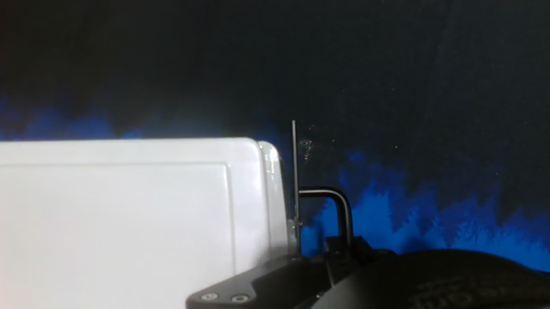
i need the depth for pixel (192, 24)
38.3 centimetres
What distance is pixel (187, 51) from the camera at?
38.0 centimetres
depth from camera for pixel (529, 118)
35.8 centimetres
From this vantage point, how far off is pixel (123, 89)?
38.1 centimetres
Estimate the distance between the camera and pixel (332, 29).
37.5 centimetres
Can you tell how far pixel (48, 57) is from the camera?
38.8 centimetres
How far from pixel (243, 69) is pixel (529, 118)?
27.0 centimetres
